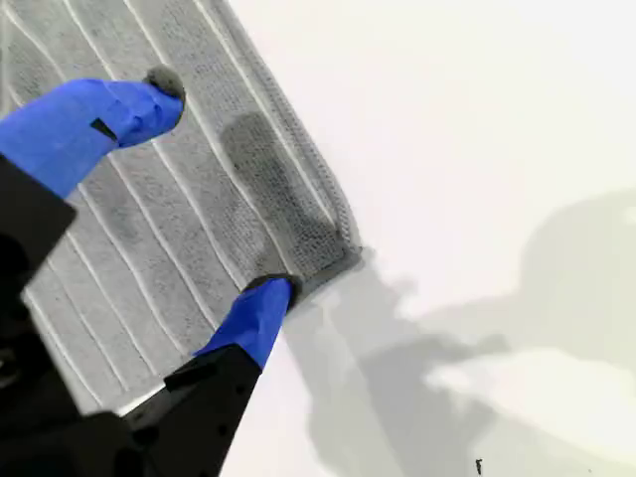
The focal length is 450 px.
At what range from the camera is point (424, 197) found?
15.0 centimetres

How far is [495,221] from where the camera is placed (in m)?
0.142

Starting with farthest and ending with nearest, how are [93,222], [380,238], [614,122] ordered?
1. [93,222]
2. [380,238]
3. [614,122]

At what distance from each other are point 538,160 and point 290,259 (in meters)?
0.093

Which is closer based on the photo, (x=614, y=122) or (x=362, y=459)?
(x=614, y=122)

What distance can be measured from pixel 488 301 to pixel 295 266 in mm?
71

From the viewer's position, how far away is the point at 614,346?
0.133 metres

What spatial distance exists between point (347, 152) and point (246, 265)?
0.206 ft

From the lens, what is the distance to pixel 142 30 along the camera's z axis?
0.189 metres

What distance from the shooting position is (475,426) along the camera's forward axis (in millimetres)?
158

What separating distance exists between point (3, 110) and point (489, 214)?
0.246 metres

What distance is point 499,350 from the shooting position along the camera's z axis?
0.488 feet

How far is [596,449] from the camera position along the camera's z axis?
0.457 feet

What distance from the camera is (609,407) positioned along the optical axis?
0.136m

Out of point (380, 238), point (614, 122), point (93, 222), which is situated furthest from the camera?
point (93, 222)

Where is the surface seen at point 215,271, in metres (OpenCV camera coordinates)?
(-0.045, 0.014, 0.191)

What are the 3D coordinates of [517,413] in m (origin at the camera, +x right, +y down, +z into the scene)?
(0.065, 0.059, 0.150)

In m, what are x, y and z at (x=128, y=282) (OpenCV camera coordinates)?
(-0.090, 0.021, 0.211)

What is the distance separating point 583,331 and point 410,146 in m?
0.078

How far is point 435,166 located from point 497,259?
3.6 cm

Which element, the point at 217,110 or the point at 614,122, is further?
the point at 217,110

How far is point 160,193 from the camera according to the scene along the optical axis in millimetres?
197

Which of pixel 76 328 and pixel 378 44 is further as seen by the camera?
pixel 76 328
